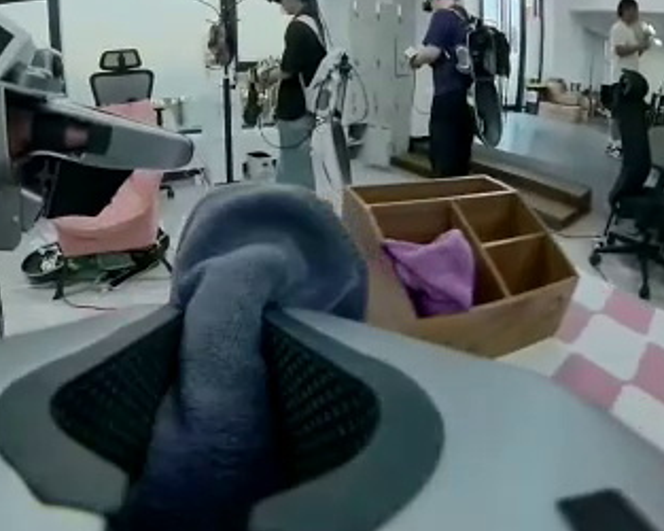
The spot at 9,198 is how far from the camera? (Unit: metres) 0.126
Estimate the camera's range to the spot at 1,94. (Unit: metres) 0.088
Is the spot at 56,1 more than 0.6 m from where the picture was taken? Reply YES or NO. YES.
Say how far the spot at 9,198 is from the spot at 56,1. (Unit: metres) 3.157
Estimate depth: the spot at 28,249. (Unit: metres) 1.452
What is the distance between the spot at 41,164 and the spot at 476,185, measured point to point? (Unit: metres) 0.453
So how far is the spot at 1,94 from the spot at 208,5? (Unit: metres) 3.233
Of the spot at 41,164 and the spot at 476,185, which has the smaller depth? spot at 41,164
